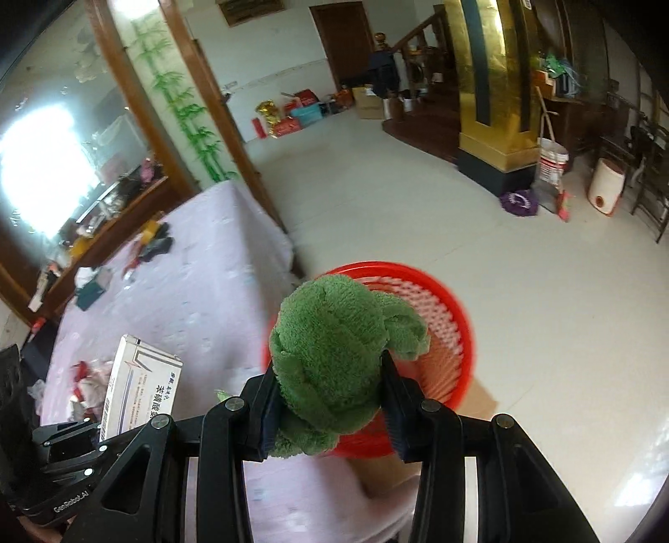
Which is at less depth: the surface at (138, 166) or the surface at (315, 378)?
surface at (315, 378)
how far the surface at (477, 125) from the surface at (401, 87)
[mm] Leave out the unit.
1492
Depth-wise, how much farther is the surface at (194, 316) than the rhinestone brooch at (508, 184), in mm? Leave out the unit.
Not in the image.
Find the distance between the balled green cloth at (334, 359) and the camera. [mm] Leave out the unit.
95
